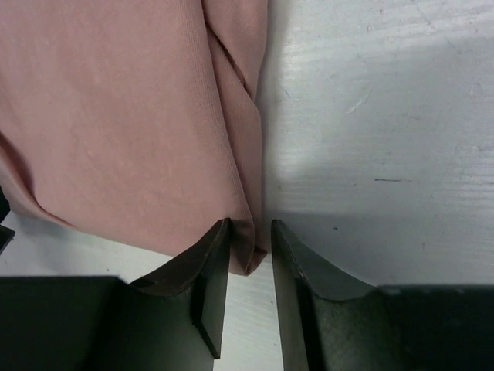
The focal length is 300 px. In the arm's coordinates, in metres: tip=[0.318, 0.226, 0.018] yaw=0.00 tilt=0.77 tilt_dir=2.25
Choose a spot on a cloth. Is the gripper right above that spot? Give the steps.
Cloth: pixel (131, 141)
Going straight down, the gripper lands at: (250, 226)
Error right in the picture ≈ -0.069 m
Error up in the picture ≈ 0.038 m
Picture right, in the arm's axes = (cos(yaw), sin(yaw)) = (cos(0.00), sin(0.00)) = (1.000, 0.000)
Picture up, in the arm's axes = (-sin(yaw), cos(yaw)) = (0.000, 1.000)
Move = error right × picture right + error up × picture up = -0.069 × (1.000, 0.000) + 0.038 × (0.000, 1.000) = (-0.069, 0.038) m
New position = tip + move = (0.318, 0.226) + (-0.069, 0.038) = (0.249, 0.264) m
Length of the move = √((-0.069)² + 0.038²) = 0.079 m
Lined up (within 0.02 m)? 0.079 ≥ 0.02, so no
